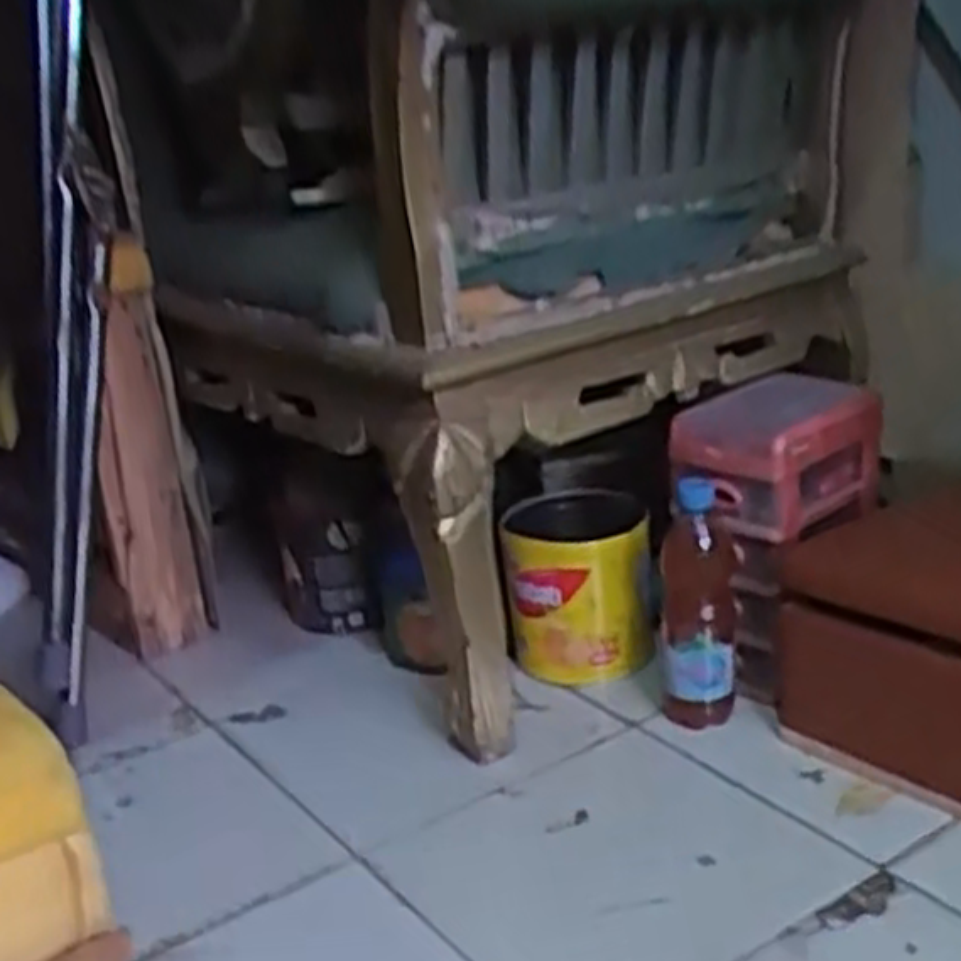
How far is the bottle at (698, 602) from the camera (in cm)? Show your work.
Endpoints: (697, 475), (695, 730)
True size ≈ 23.5 cm
Apparent size = √((697 − 695)² + (730 − 475)²) = 255 px
Focal length ≈ 1240 px
Distance from the camera = focal length × true size ÷ apparent size = 1240 × 23.5 ÷ 255 = 114.3 cm
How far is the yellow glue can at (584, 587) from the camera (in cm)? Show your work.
Endpoints: (577, 489), (577, 686)
True size ≈ 20.3 cm
Apparent size = 686 − 489 = 197 px
Distance from the camera = focal length × true size ÷ apparent size = 1240 × 20.3 ÷ 197 = 127.8 cm
